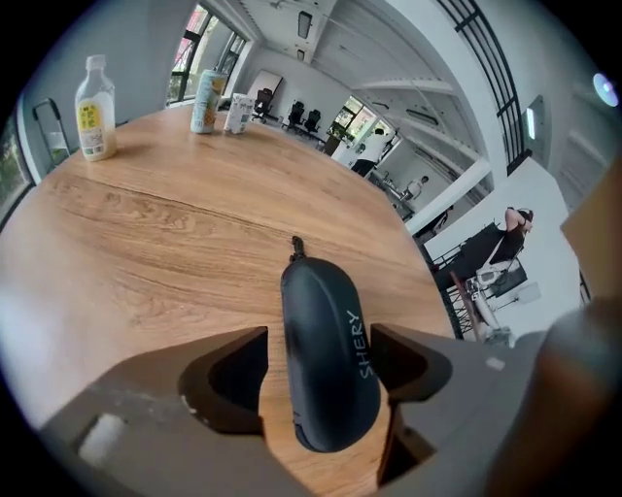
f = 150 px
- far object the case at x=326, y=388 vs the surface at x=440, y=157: The surface at x=440, y=157.
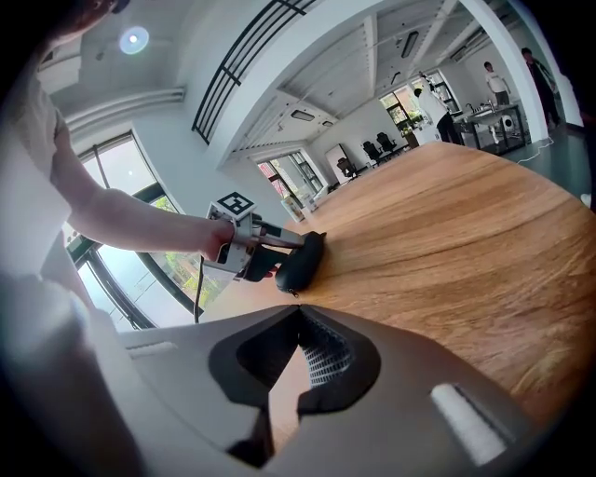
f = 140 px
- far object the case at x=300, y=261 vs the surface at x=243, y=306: The surface at x=243, y=306.
